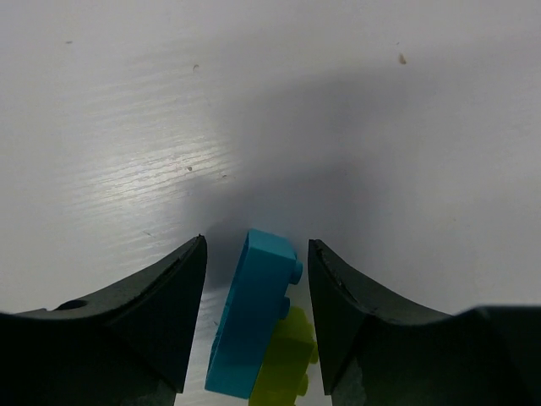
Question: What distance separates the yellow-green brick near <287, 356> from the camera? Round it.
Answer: 13 cm

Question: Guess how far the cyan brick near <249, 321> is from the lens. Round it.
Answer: 13 cm

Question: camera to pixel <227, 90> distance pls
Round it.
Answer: 14 cm

